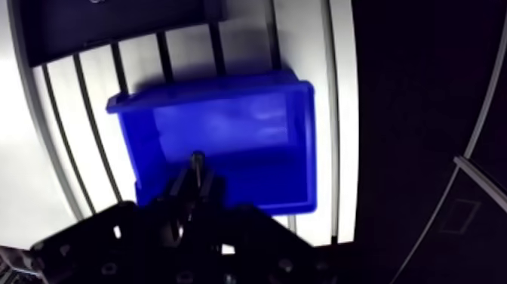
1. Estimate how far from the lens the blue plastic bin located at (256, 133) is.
0.277 m.
